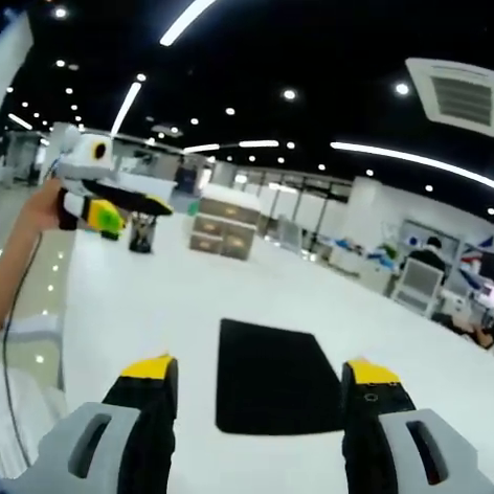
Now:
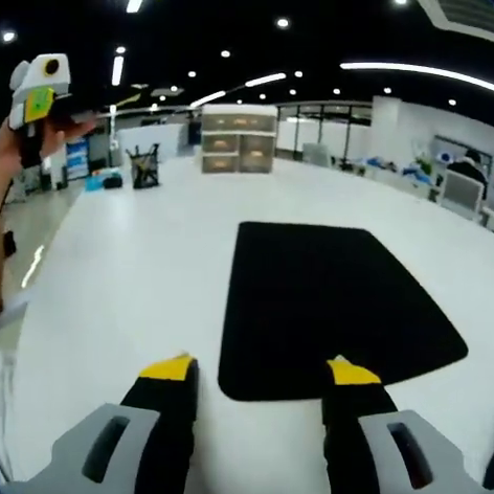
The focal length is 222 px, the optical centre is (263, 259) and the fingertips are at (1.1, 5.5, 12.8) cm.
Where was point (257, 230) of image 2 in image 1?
[235, 328]
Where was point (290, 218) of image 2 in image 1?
[260, 318]
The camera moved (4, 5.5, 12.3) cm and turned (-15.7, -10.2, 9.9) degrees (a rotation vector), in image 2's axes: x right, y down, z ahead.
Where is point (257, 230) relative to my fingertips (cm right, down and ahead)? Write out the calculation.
Match in image 1: (235, 328)
Lens distortion: too large to triangulate
Depth ≈ 29.2 cm
Right of the camera = (x − centre x) × depth / focal length = (257 − 263) × 29.2 / 222 = -0.8 cm
Down from the camera = (y − centre y) × depth / focal length = (230 − 259) × 29.2 / 222 = -3.8 cm
Offset = (right, down, depth) − fingertips = (-0.8, -3.8, 29.2) − (1.1, 5.5, 12.8) = (-1.9, -9.3, 16.4) cm
If I closed now, would that point be between the fingertips? no
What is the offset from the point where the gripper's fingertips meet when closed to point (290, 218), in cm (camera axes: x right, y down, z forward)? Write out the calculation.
Match in image 1: (260, 318)
Lens distortion: too large to triangulate
Depth ≈ 34.4 cm
Right of the camera = (x − centre x) × depth / focal length = (290 − 263) × 34.4 / 222 = 4.2 cm
Down from the camera = (y − centre y) × depth / focal length = (218 − 259) × 34.4 / 222 = -6.4 cm
Offset = (right, down, depth) − fingertips = (4.2, -6.4, 34.4) − (1.1, 5.5, 12.8) = (3.1, -11.9, 21.6) cm
If I closed now, would that point be between the fingertips? no
